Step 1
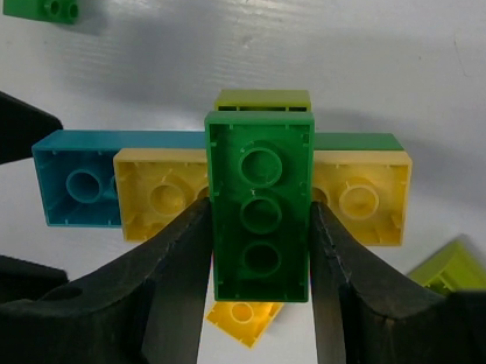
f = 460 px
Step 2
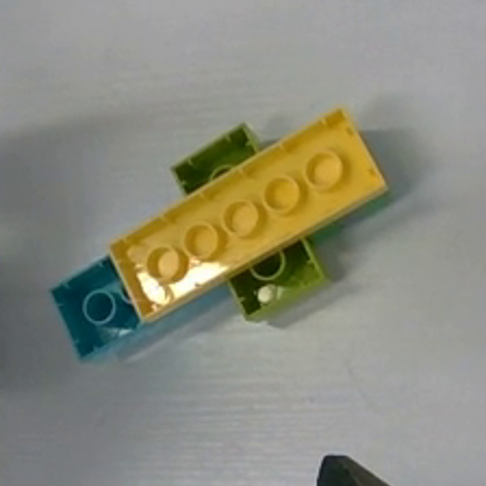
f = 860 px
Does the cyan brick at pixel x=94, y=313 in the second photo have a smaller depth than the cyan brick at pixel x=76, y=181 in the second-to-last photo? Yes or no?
no

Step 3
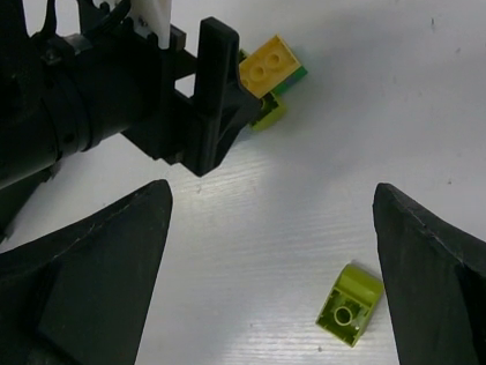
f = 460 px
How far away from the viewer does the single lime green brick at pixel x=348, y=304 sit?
roughly 33.3 cm

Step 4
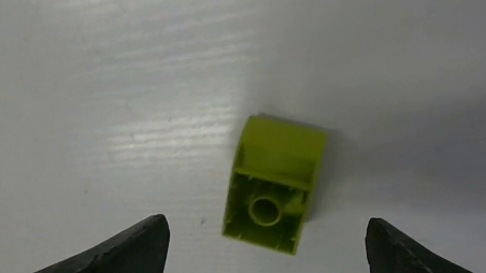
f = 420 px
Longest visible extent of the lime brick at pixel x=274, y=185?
roughly 5.1 cm

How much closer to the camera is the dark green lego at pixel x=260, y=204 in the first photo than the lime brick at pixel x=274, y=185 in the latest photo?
2.3 cm

